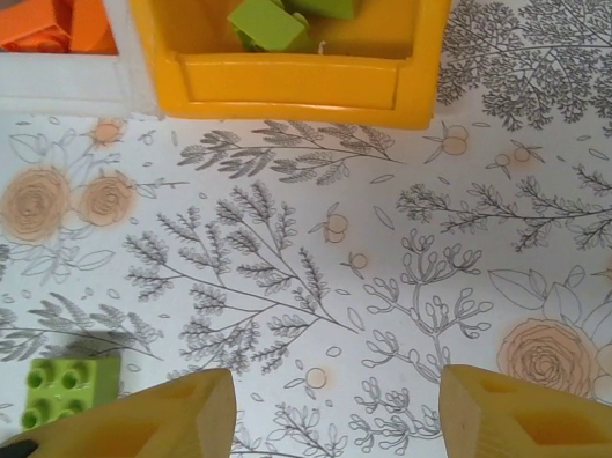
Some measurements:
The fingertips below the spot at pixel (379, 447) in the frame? no
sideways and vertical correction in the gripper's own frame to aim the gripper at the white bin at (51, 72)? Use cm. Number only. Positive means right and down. [-12.7, -4.5]
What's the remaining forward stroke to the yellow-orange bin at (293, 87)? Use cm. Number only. 12.2
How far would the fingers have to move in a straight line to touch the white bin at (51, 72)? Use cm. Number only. 19.7
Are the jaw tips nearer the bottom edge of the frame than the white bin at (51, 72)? yes
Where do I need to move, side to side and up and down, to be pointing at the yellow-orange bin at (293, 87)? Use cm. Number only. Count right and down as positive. [-1.6, -4.1]
